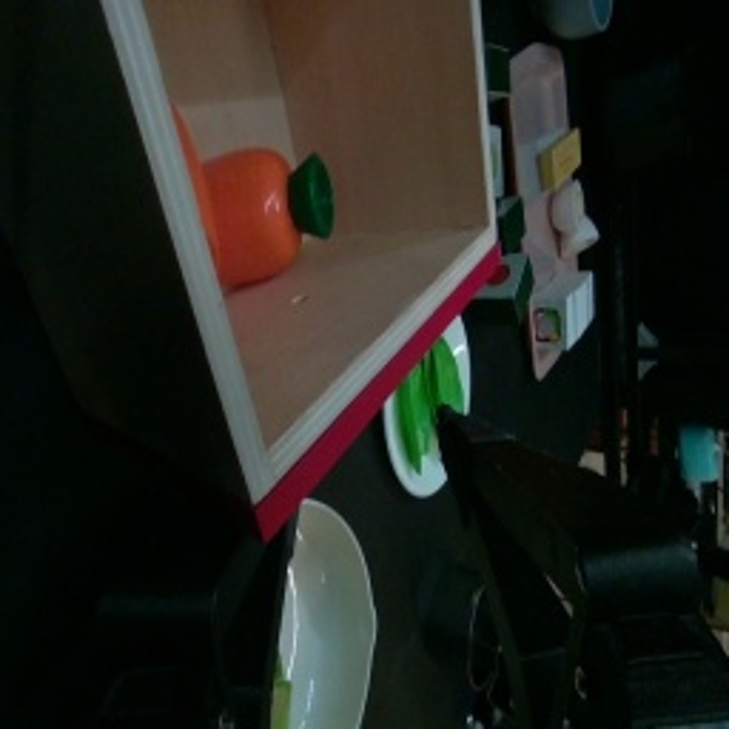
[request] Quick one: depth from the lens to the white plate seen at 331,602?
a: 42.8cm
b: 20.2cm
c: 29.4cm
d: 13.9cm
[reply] b
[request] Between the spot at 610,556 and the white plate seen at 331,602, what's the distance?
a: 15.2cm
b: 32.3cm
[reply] a
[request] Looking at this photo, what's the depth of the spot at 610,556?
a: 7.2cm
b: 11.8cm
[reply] a
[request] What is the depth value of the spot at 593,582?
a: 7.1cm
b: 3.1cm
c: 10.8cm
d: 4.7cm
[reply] a
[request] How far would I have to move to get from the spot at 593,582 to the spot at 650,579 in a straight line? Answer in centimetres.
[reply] 1.0cm
